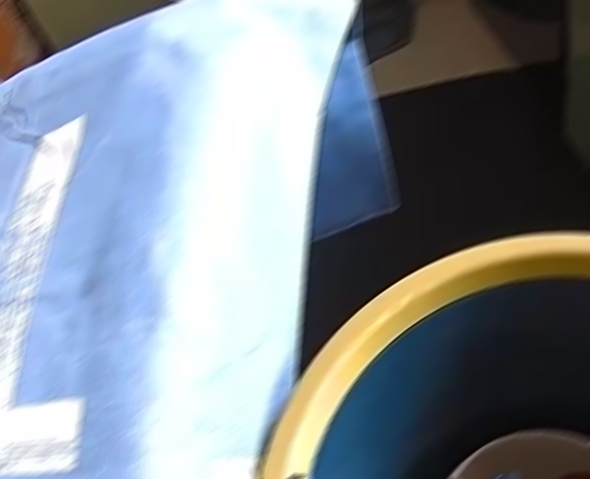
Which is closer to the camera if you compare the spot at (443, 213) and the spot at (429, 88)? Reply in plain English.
The spot at (443, 213) sits closer.

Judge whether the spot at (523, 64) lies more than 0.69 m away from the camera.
yes

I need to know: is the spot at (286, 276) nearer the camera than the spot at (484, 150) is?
yes

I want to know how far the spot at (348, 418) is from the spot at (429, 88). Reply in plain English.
1.297 m

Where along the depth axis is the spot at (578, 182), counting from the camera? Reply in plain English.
1.023 m, roughly.

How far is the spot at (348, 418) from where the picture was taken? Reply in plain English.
Around 0.221 m.

